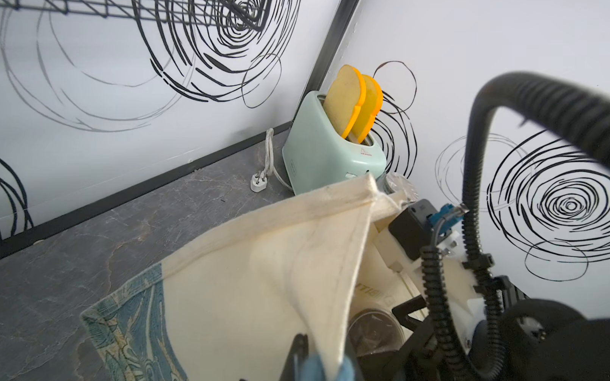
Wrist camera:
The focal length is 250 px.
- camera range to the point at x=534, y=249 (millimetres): 610
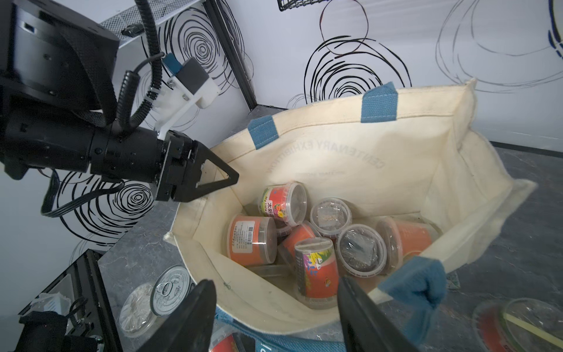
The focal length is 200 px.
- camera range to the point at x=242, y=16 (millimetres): 643
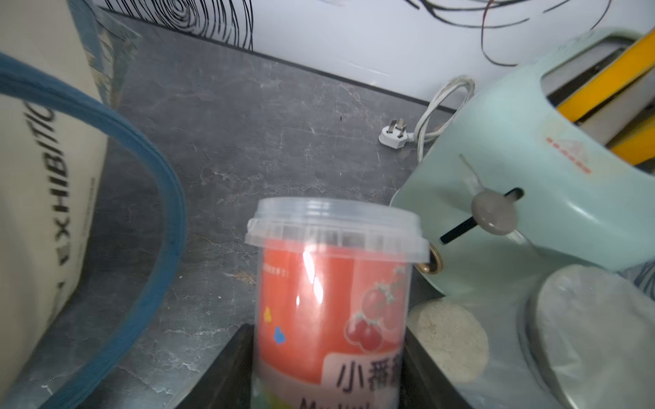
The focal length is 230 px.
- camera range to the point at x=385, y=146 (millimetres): 333
